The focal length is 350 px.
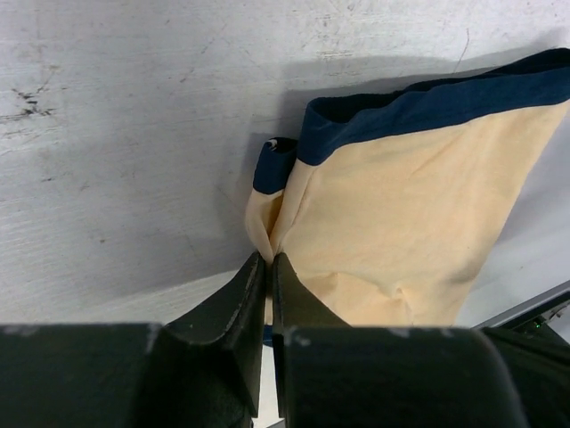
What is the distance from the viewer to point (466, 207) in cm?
20.0

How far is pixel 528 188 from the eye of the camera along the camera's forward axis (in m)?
0.225

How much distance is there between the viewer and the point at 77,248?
11.1 cm

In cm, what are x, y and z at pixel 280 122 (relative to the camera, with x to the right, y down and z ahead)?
(-0.1, -3.1, 11.5)

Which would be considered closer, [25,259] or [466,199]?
[25,259]

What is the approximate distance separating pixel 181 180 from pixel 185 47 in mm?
40

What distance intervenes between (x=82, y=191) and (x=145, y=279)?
4.4 cm

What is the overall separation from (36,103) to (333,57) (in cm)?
8.2

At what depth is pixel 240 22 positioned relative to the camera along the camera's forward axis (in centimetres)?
9.1

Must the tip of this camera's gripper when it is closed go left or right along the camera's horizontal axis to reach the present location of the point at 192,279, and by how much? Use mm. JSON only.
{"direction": "left", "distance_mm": 32}

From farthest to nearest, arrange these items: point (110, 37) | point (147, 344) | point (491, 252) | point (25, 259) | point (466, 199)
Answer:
point (491, 252), point (466, 199), point (25, 259), point (110, 37), point (147, 344)

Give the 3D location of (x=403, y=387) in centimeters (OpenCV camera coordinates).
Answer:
(1.0, 1.4, 3.0)

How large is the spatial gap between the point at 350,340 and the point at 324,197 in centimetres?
11.5

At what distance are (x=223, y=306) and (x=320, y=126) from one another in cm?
6.2

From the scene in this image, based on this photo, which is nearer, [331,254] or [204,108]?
[204,108]

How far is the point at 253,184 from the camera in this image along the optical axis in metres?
0.125

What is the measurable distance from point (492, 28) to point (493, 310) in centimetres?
33.8

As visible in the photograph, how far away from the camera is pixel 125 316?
0.457 feet

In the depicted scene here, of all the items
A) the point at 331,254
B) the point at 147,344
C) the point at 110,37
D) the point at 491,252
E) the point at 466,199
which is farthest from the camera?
the point at 491,252

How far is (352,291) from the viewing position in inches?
7.76

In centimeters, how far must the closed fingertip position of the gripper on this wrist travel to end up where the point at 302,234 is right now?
1.7

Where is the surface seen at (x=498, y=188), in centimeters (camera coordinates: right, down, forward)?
(12.5, -1.7, 20.1)

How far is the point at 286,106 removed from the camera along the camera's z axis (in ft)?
0.368

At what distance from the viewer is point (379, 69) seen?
119 millimetres

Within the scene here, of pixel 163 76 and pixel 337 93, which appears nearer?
pixel 163 76

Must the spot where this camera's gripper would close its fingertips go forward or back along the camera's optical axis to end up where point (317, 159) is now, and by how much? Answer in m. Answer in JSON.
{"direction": "back", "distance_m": 0.031}

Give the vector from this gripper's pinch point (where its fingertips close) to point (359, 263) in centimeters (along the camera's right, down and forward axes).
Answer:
(4.5, 0.7, 3.5)
